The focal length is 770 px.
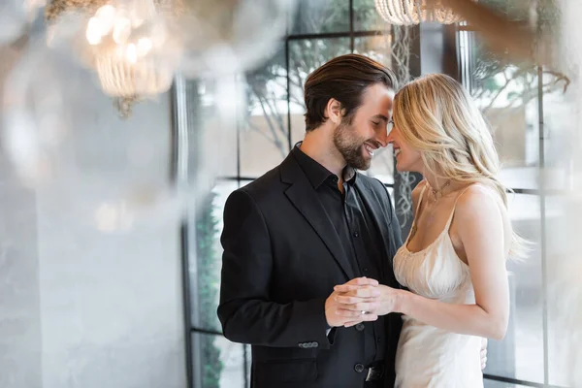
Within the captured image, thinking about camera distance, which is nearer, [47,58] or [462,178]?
[462,178]

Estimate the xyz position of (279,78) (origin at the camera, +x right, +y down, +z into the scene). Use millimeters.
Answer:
(-63, -655, 4344)

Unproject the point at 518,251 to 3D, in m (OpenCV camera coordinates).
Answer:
(0.66, 0.17, 2.21)

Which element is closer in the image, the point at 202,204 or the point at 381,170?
the point at 381,170

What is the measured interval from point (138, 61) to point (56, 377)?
69.6 inches

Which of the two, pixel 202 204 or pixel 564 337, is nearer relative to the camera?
pixel 564 337

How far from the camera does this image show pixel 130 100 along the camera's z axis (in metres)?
4.38

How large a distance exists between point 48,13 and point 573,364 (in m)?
2.94

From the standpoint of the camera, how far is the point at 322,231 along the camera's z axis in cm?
219

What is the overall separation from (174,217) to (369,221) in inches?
98.6

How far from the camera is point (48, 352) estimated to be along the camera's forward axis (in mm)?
3898

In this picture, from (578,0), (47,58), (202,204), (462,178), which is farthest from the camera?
(202,204)

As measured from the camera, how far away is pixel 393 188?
3791 mm

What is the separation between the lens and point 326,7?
409 cm

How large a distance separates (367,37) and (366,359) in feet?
7.05

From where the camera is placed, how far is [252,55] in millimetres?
4441

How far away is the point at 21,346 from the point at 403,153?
2412 millimetres

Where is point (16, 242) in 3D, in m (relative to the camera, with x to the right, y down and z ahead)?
(-1.32, 0.24, 3.71)

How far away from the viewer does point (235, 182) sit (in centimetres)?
463

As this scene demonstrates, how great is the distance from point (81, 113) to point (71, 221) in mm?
574

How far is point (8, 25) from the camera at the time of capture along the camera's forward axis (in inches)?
144

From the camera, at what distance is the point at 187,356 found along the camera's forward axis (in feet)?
15.8

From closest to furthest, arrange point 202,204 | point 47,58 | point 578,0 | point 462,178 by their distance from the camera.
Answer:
point 462,178 → point 578,0 → point 47,58 → point 202,204
